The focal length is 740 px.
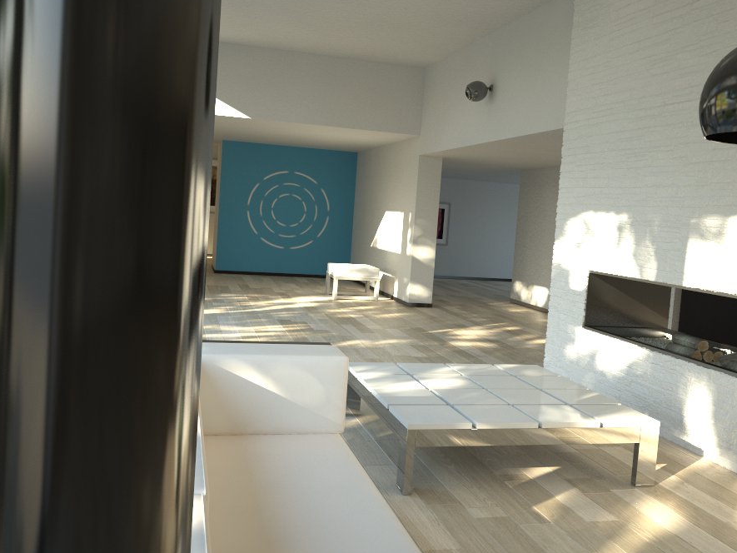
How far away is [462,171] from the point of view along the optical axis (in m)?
11.9

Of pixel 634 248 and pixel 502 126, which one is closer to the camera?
pixel 634 248

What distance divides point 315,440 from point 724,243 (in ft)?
8.21

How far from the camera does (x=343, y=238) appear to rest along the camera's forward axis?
41.9 feet

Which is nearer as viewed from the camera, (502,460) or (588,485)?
(588,485)

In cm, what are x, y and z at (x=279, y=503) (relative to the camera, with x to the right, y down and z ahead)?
(-24, 61, 201)

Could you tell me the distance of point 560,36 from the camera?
593 centimetres

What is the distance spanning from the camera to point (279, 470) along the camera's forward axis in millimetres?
2264

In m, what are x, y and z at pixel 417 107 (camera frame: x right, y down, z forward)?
(0.62, -2.14, 9.31)

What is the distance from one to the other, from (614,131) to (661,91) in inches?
20.1

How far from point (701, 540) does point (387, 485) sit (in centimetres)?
126

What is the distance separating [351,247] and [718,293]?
917cm

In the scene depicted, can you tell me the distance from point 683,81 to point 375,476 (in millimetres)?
2824

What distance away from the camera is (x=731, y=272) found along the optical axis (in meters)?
3.77

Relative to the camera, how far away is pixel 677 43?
4.25m

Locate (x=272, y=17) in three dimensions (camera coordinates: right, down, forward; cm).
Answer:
(-96, -259, 733)

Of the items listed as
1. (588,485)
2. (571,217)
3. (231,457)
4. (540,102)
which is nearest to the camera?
(231,457)

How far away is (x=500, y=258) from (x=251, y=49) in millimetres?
7574

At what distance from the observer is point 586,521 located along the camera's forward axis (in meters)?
2.97

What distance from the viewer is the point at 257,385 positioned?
2574mm

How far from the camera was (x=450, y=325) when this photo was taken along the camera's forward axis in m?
8.16

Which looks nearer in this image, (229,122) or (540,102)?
(540,102)

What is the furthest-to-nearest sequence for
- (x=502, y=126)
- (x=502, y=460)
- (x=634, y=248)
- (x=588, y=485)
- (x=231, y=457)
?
(x=502, y=126), (x=634, y=248), (x=502, y=460), (x=588, y=485), (x=231, y=457)
